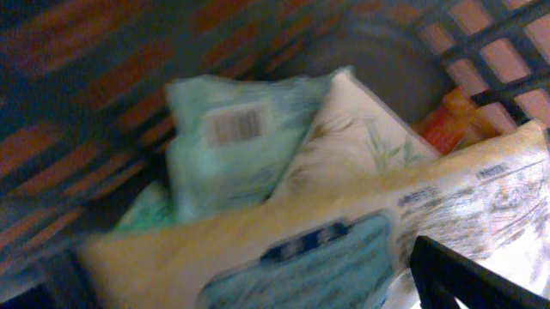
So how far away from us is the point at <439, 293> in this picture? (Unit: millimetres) 79 mm.
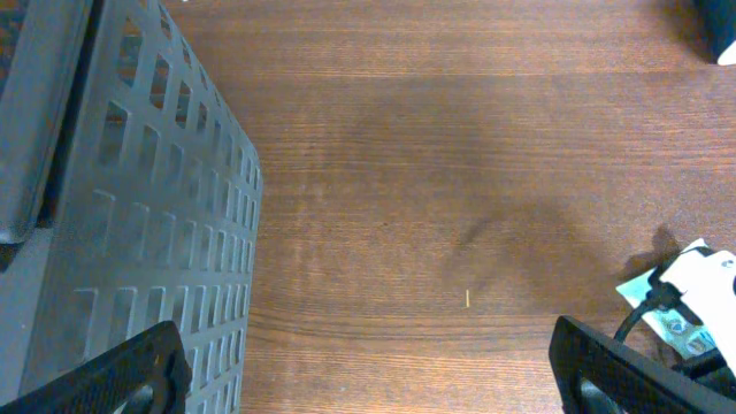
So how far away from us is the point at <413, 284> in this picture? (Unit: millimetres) 353 mm.
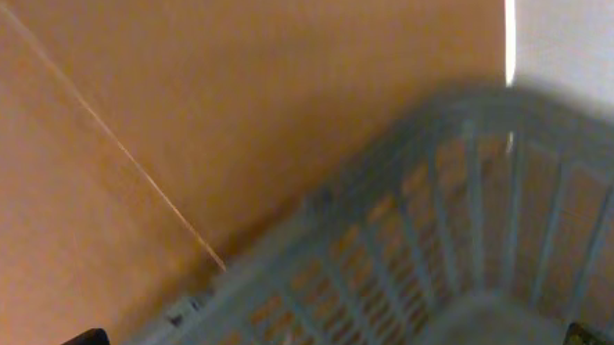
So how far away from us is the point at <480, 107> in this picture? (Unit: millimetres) 329 mm.
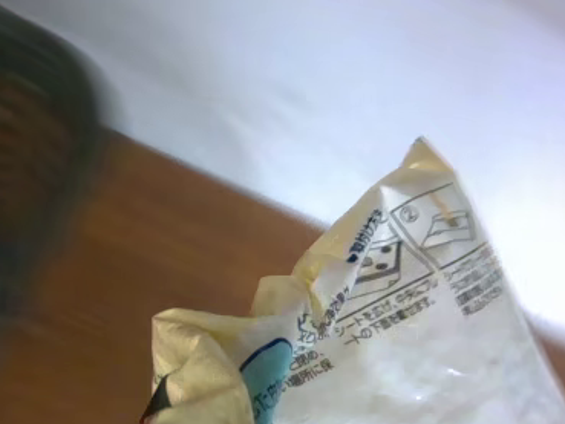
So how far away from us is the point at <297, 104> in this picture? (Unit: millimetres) 552 mm.
